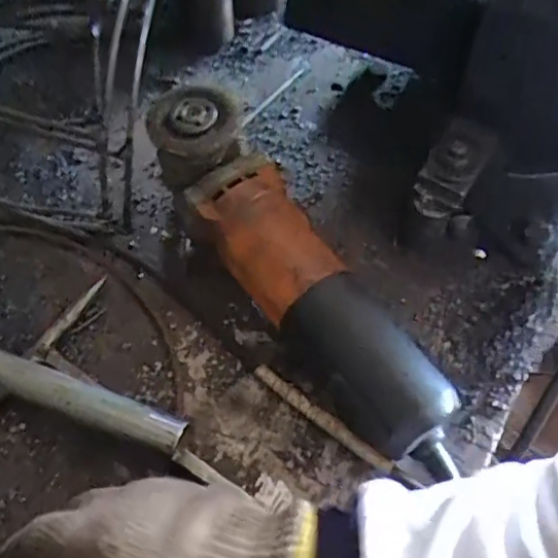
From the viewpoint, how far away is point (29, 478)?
363mm

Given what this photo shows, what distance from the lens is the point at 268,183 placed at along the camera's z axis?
38.7 centimetres

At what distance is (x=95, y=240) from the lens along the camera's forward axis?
17.27 inches

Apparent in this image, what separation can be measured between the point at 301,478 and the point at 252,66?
362 millimetres

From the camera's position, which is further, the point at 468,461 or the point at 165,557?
the point at 468,461

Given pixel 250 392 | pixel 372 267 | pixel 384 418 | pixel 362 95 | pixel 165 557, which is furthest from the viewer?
pixel 362 95

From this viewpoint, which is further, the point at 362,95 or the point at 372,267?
the point at 362,95

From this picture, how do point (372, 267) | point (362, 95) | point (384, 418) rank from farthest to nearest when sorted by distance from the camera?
point (362, 95)
point (372, 267)
point (384, 418)

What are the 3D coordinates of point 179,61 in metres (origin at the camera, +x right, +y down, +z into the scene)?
(-0.089, -0.195, 0.535)

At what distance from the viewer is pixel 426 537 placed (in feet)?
0.827

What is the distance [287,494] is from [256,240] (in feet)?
0.510

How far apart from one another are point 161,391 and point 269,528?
154mm

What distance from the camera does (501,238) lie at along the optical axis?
440 mm

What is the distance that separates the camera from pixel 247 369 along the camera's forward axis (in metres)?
0.398

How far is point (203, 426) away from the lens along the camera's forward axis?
0.381 m

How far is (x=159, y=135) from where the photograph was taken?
0.382 meters

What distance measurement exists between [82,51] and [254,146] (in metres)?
0.156

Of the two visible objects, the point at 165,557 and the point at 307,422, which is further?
the point at 307,422

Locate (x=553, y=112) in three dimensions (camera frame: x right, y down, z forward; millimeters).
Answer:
(202, -123, 439)

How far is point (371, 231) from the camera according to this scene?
454mm

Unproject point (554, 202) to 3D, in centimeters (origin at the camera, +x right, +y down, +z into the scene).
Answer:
(20.4, -5.7, 44.2)

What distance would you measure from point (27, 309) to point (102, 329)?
56 mm

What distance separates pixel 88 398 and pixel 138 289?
0.103m
